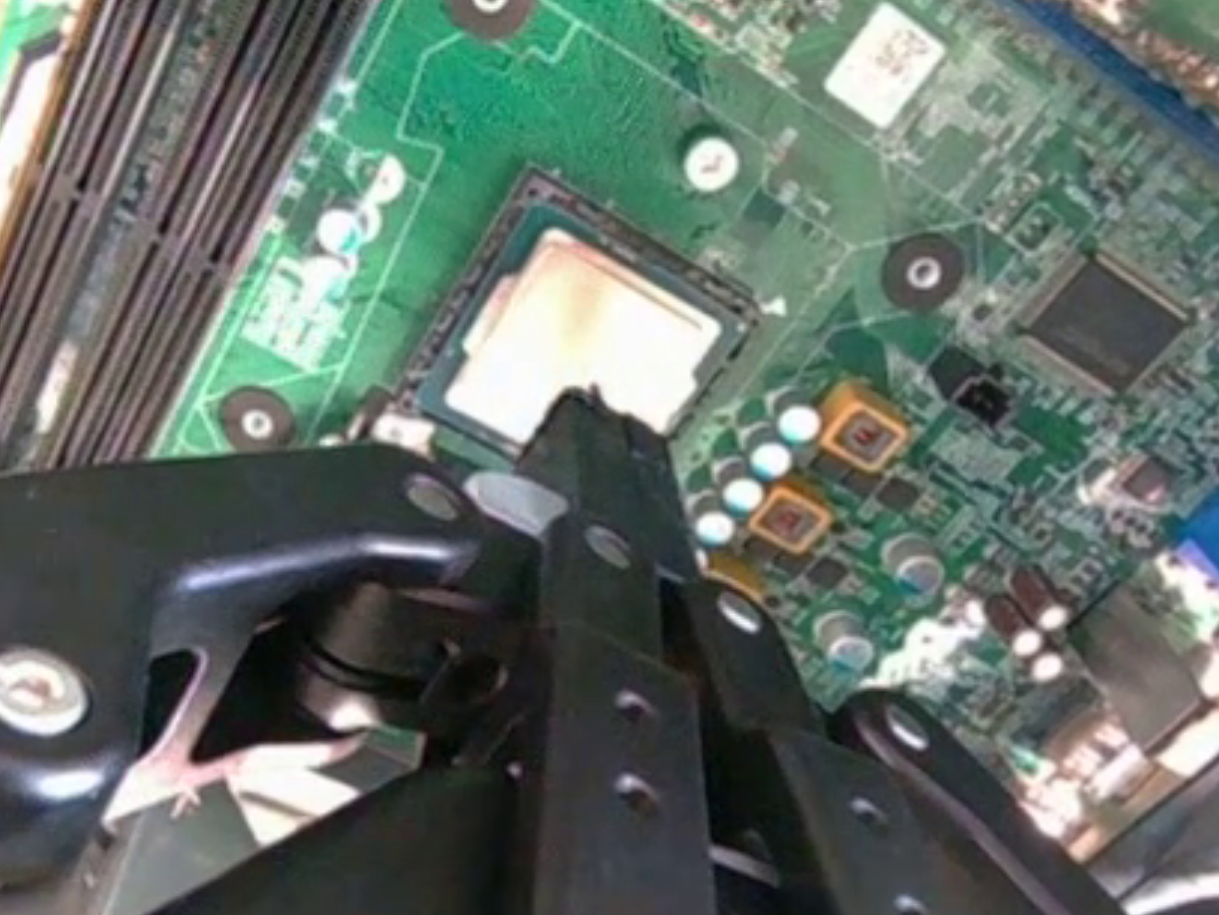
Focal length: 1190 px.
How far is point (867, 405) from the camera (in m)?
0.182
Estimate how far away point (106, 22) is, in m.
0.156
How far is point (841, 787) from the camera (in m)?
0.096
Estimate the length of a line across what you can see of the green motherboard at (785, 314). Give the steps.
Real size ≈ 15.5 cm
Opposite edges: (335, 84), (1181, 517)
Apparent size = sqrt((1181 - 335)^2 + (517 - 84)^2) = 950 px
